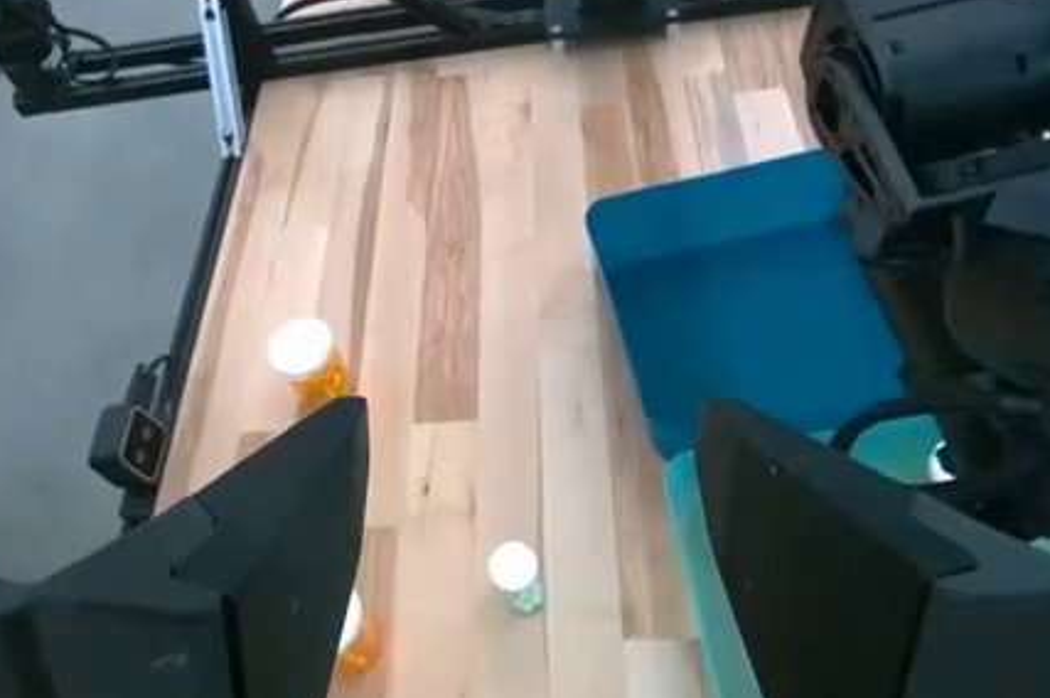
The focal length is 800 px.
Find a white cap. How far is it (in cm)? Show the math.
Pixel: (301, 347)
Edge pixels: (269, 347), (333, 347)
Apparent span = 333 - 269 = 64 px
True span ≈ 4.5 cm
Depth = focal length · true span / apparent span = 800 · 4.5 / 64 = 56.2 cm
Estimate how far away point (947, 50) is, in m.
0.25
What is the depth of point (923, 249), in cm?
26.4
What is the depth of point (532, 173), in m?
0.70
